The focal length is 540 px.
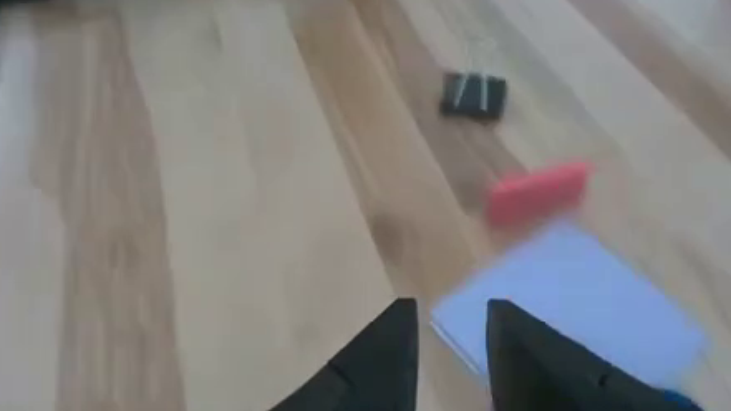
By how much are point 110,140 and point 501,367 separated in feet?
0.858

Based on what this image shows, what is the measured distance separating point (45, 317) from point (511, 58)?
263mm

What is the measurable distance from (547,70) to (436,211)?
118 mm

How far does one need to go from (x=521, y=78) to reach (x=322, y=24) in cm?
13.0

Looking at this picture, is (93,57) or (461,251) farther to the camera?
(93,57)

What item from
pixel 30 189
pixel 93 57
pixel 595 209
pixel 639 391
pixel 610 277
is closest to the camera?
pixel 639 391

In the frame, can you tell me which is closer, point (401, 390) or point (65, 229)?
point (401, 390)

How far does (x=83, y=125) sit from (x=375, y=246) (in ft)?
0.590

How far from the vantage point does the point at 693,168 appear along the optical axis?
0.244 meters

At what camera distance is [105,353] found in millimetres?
213

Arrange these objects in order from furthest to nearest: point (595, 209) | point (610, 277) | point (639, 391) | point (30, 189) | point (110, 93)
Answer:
1. point (110, 93)
2. point (30, 189)
3. point (595, 209)
4. point (610, 277)
5. point (639, 391)

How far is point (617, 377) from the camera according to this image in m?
0.069

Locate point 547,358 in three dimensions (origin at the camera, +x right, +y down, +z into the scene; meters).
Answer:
(0.026, 0.022, 0.075)

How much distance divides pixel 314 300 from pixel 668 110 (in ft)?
0.673

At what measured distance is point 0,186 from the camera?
276 millimetres

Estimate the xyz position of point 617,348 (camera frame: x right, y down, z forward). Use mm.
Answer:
(93, 53, 191)

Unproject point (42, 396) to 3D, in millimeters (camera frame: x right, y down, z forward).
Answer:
(-120, 71, 205)

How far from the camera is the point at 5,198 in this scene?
0.890ft

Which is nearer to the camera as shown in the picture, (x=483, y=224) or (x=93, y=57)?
(x=483, y=224)

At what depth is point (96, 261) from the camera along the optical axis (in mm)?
242

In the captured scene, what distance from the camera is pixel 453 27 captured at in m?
0.330

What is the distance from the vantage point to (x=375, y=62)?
315 millimetres

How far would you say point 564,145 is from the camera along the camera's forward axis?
0.261m
